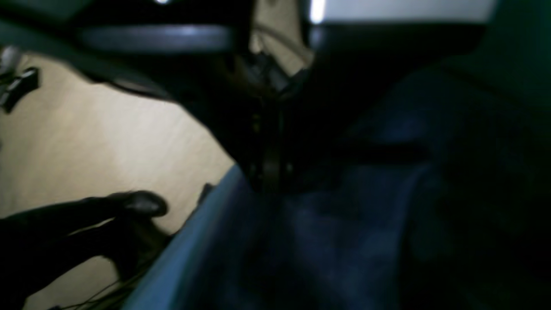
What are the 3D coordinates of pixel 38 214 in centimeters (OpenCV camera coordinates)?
(-77.1, 19.7, 74.0)

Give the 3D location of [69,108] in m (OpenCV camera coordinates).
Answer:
(-1.062, -0.236, 1.198)

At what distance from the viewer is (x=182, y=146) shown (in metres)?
1.057

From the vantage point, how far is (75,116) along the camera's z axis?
46.72 inches

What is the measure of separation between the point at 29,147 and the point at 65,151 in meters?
0.298

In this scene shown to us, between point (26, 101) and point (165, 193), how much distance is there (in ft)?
3.416

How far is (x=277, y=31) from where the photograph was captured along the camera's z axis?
3.011ft

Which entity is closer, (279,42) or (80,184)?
(279,42)

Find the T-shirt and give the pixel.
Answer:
(345,241)

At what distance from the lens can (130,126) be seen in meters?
1.115

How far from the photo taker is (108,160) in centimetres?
114.1

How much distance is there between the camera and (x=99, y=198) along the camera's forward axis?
995 mm

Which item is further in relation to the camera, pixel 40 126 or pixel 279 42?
pixel 40 126

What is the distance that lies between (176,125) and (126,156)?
0.979 feet

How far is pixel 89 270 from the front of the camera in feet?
3.608

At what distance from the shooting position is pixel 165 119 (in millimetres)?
1072

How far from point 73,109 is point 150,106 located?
45.0 cm

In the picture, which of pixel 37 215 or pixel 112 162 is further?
pixel 112 162
